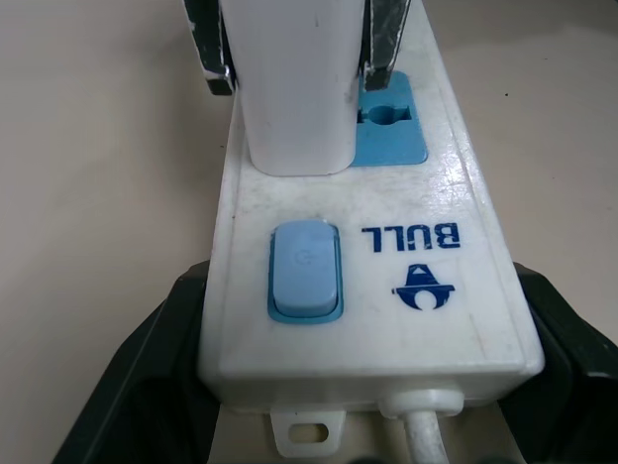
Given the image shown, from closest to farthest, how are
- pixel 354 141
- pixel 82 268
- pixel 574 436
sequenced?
pixel 574 436 < pixel 354 141 < pixel 82 268

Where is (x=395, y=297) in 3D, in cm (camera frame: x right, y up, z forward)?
(1.5, -1.2, 6.9)

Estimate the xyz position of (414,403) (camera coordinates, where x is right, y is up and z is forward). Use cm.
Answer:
(1.8, -2.9, 6.6)

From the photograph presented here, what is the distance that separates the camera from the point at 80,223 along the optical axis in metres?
0.123

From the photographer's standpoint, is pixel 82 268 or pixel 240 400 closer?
pixel 240 400

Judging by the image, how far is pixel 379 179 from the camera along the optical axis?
84 mm

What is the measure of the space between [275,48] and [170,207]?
76 mm

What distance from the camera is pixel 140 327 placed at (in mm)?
68

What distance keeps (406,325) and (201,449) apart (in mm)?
42

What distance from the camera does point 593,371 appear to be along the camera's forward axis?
57 millimetres

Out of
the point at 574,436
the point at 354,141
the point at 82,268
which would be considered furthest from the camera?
the point at 82,268

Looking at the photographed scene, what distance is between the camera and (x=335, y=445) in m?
0.081

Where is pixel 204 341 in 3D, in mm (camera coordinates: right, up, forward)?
(-18, -19, 66)

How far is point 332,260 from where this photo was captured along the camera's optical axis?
0.071 meters

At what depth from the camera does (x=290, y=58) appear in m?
0.065

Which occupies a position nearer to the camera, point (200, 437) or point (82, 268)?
point (200, 437)

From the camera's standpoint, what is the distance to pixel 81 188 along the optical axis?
0.131 m

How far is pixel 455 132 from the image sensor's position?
9.3 centimetres

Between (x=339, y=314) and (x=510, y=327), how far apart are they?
2.9 centimetres

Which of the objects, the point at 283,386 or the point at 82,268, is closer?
the point at 283,386

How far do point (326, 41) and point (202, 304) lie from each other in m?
0.051

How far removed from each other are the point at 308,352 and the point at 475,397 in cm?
3.4
